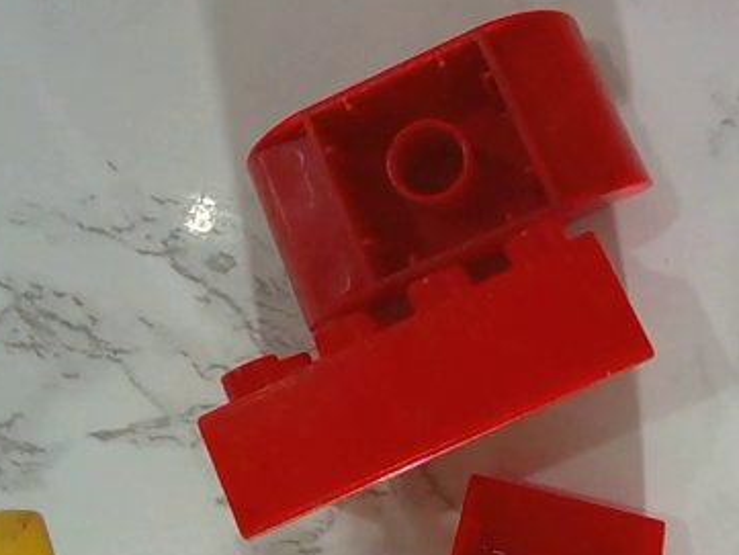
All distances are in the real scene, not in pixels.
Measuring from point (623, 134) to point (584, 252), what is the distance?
0.095ft

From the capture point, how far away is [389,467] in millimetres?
113

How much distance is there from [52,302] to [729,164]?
0.425ft

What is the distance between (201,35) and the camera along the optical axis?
0.522 ft

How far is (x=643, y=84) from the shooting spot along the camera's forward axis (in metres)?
0.14

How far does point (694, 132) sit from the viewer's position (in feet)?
0.44

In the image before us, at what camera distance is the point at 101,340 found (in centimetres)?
16.0

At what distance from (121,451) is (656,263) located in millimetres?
104

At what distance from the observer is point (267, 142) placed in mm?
133

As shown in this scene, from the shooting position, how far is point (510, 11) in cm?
14.4

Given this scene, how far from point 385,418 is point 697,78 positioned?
0.263 ft

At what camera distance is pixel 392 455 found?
4.44 inches

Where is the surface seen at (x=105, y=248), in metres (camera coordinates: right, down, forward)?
(-0.051, -0.006, 0.161)

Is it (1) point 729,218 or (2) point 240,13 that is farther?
(2) point 240,13

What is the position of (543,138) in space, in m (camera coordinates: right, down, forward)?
(0.026, -0.021, 0.120)

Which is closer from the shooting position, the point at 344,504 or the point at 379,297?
the point at 379,297

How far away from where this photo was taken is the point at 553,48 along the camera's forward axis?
0.405 feet

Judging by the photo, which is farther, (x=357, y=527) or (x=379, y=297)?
(x=357, y=527)

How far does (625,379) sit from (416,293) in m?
0.04

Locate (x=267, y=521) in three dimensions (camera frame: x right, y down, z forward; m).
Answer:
(-0.014, 0.034, 0.116)

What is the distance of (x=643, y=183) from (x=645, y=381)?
0.114ft
